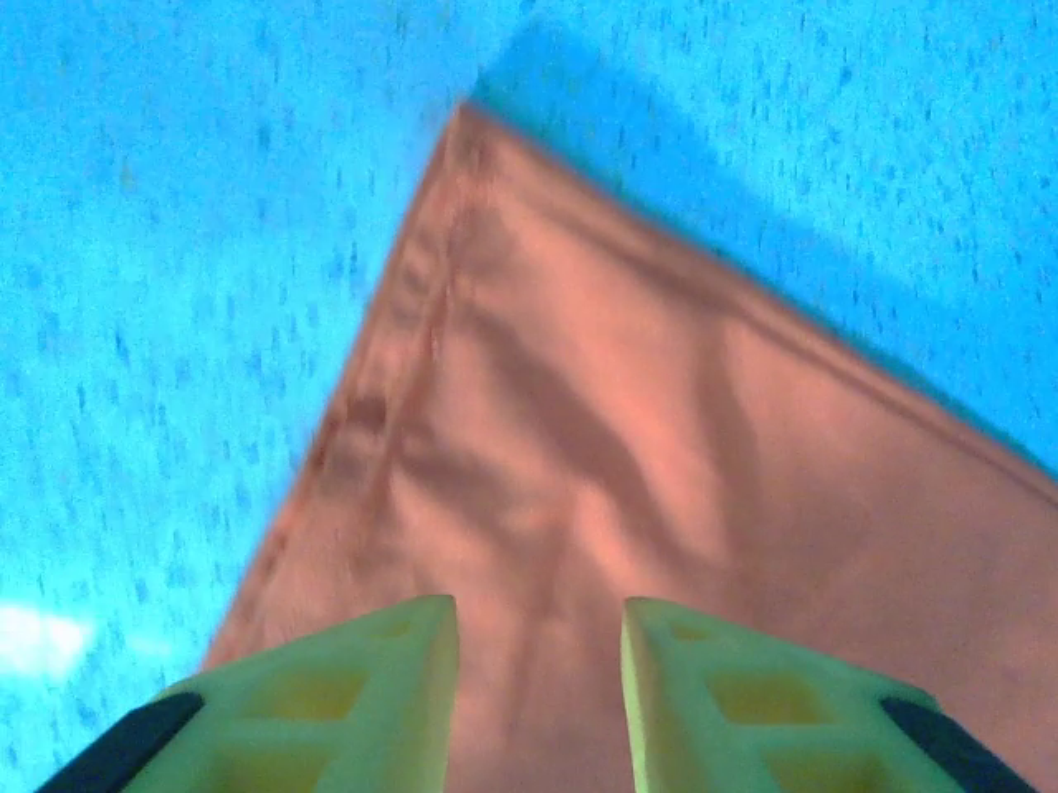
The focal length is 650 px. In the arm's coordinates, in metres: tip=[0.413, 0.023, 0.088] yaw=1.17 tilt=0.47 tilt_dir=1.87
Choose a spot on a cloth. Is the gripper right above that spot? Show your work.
Cloth: at (579, 420)
Going straight down, the gripper lands at: (430, 482)
Gap right in the image: about 0.041 m
Gap up in the image: about 0.013 m
Image right, in the arm's axes = (cos(yaw), sin(yaw)) = (cos(1.17), sin(1.17)) = (0.390, 0.921)
Image up, in the arm's axes = (-sin(yaw), cos(yaw)) = (-0.921, 0.390)
Move = gap right * image right + gap up * image up = 0.041 * (0.390, 0.921) + 0.013 * (-0.921, 0.390) = (0.004, 0.043) m
New position = tip + move = (0.413, 0.023) + (0.004, 0.043) = (0.417, 0.066) m
Length of the move = sqrt(0.004^2 + 0.043^2) = 0.043 m
Lined up (within 0.02 m)? 0.043 >= 0.02, so no
